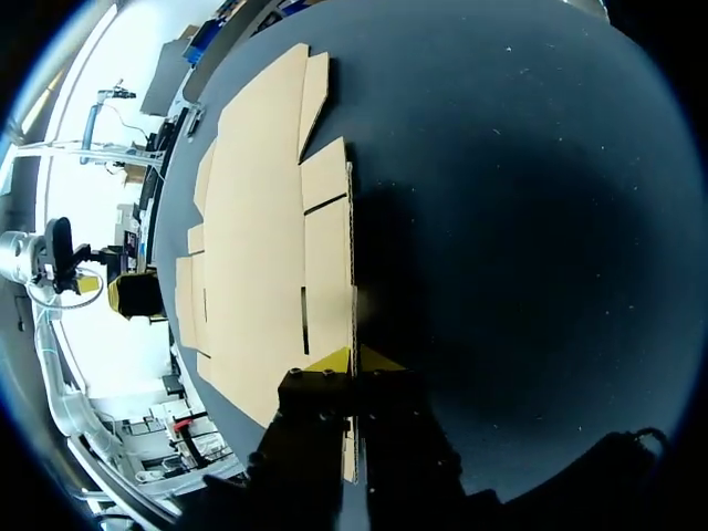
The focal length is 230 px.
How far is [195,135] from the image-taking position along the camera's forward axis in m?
0.37

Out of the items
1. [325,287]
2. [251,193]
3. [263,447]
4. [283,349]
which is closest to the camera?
[263,447]

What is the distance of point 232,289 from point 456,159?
20.1 cm

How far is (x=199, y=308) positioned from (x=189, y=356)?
0.16 m

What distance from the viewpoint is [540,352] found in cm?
7.2

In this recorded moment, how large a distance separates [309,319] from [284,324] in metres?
0.03

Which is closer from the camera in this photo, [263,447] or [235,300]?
[263,447]

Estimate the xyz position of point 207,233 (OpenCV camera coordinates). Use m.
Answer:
(-0.184, -0.039, 0.244)

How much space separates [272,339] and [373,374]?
10.5cm

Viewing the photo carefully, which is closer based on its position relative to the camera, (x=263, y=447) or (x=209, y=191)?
(x=263, y=447)

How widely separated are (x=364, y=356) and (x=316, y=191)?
3.80 inches

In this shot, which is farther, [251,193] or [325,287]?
[251,193]

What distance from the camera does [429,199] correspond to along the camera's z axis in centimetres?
10.3

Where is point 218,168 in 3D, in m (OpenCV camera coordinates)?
(-0.176, -0.123, 0.240)

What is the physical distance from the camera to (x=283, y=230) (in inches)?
5.88

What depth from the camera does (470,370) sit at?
9.0 centimetres

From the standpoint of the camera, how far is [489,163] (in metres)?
0.09

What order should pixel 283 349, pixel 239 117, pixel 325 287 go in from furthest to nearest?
pixel 239 117 → pixel 283 349 → pixel 325 287

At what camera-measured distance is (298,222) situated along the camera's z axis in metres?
0.14

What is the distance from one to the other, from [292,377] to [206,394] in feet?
1.17

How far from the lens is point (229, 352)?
7.99 inches

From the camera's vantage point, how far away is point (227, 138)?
23.7 cm

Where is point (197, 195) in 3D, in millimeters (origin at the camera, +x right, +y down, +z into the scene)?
(-242, -107, 283)
